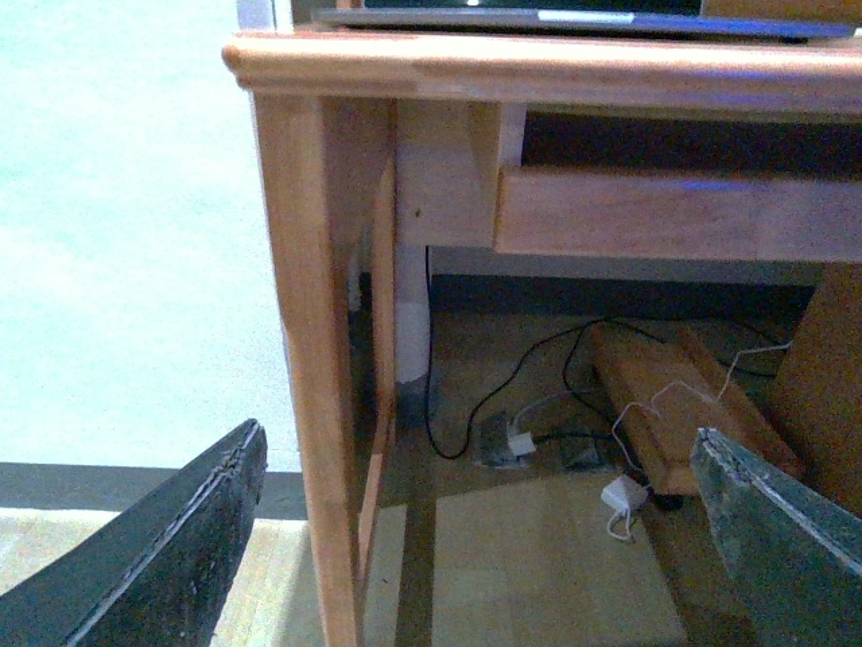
To line the gripper up with the desk leg located at (317, 379), it needs to move 9.1 centimeters left.
The scene depth at the desk leg located at (317, 379) is 39.1 centimeters.
